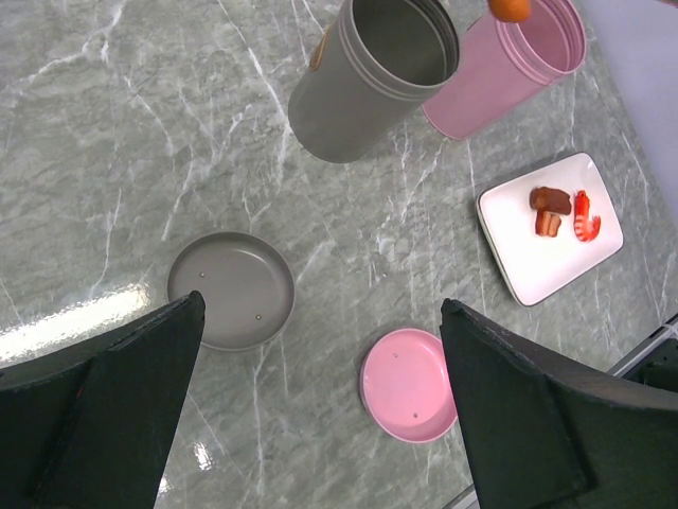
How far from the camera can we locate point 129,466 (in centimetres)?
10.0

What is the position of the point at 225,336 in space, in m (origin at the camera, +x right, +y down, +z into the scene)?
(-0.102, 0.072, 0.377)

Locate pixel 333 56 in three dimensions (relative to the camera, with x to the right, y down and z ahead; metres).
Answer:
(-0.004, -0.161, 0.331)

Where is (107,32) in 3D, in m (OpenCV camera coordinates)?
(-0.217, -0.212, 0.386)

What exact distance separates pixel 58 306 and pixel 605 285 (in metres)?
0.688

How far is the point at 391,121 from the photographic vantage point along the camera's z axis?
0.383 metres

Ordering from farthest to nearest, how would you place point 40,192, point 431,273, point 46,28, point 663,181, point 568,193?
point 663,181 > point 568,193 > point 431,273 > point 46,28 > point 40,192

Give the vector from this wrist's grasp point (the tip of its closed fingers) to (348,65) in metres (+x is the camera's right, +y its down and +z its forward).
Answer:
(0.014, -0.168, 0.174)

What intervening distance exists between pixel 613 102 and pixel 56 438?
0.883m

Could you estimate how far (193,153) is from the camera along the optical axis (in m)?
0.400

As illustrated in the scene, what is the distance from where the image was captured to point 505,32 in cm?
40.2

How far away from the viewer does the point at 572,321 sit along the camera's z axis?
572mm

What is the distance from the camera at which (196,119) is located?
407 mm

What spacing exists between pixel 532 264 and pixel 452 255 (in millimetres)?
119

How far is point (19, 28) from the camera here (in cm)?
35.7

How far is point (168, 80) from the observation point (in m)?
0.402

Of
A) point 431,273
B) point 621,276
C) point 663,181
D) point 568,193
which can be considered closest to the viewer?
point 431,273

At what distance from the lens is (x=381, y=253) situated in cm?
46.5

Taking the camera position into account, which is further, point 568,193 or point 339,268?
point 568,193

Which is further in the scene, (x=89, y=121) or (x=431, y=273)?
(x=431, y=273)

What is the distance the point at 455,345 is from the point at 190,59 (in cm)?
40.8

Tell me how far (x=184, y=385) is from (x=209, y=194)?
0.293 m

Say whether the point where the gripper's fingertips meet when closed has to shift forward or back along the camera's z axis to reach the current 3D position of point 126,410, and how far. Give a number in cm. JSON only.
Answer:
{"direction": "back", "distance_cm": 5.2}

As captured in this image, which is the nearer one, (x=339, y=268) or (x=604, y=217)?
(x=339, y=268)

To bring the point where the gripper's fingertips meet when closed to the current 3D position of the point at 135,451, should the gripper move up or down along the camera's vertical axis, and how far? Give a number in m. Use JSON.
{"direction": "down", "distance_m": 0.030}

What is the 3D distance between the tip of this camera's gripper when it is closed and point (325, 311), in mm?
280
